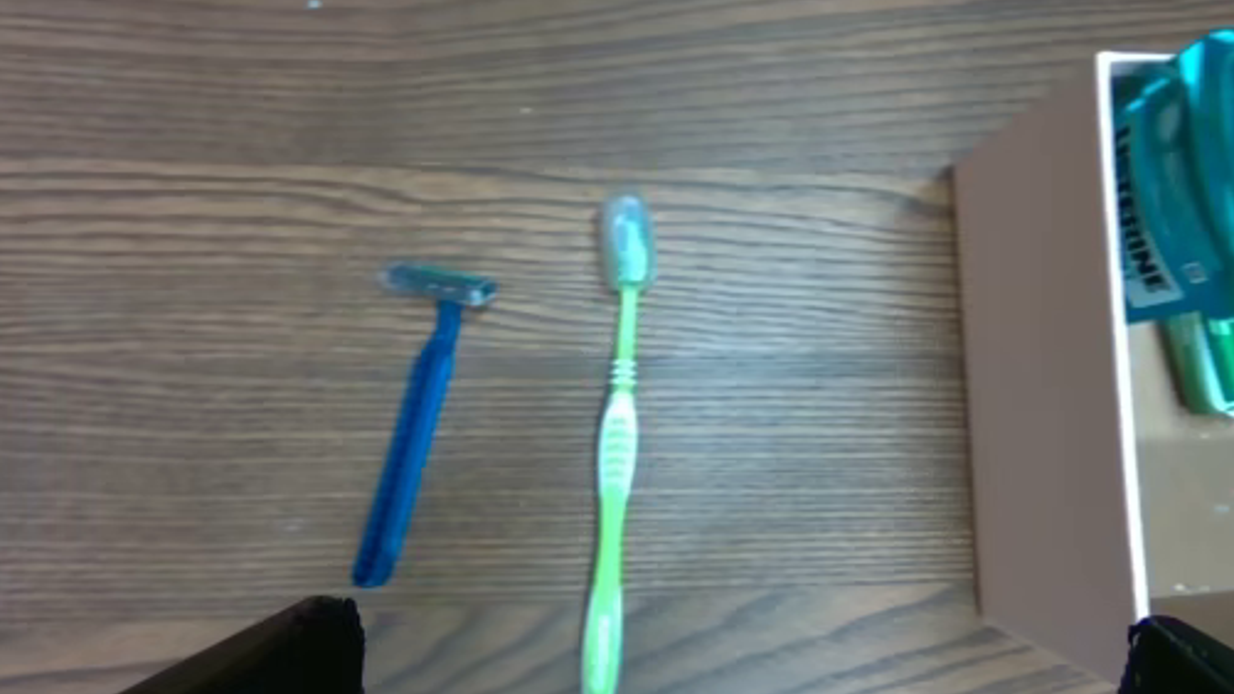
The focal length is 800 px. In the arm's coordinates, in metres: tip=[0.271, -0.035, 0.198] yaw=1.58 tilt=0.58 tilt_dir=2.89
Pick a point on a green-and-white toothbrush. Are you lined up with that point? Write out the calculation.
Green-and-white toothbrush: at (624, 220)
Spot straight below the gripper: (645, 508)
Offset right in the image ~ -0.010 m
Offset up in the image ~ 0.103 m
Image right, in the arm's axes = (cos(yaw), sin(yaw)) = (cos(1.58), sin(1.58)) = (-0.009, 1.000)
Image up, in the arm's axes = (-sin(yaw), cos(yaw)) = (-1.000, -0.009)
Move = offset right * image right + offset up * image up = -0.010 * (-0.009, 1.000) + 0.103 * (-1.000, -0.009) = (-0.103, -0.011) m
Goal = tip + move = (0.271, -0.035) + (-0.103, -0.011) = (0.168, -0.046) m
Length of the move = sqrt((-0.103)**2 + (-0.011)**2) = 0.104 m
Lined up (within 0.02 m)? 0.104 >= 0.02, so no
